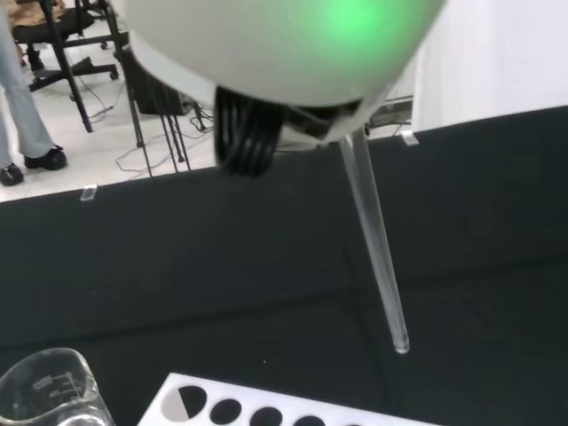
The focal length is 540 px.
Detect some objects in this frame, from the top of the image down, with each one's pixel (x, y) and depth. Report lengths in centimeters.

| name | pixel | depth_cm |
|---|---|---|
| black office chair | [74, 20] | 280.8 |
| clear glass beaker | [51, 387] | 43.0 |

